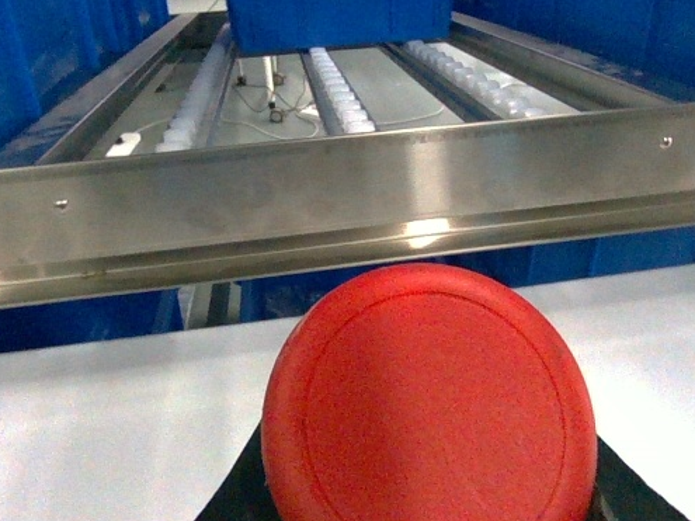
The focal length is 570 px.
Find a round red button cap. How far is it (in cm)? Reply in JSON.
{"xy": [428, 429], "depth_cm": 6.4}
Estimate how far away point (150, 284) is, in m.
0.390
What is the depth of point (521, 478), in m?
0.063
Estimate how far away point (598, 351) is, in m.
0.441
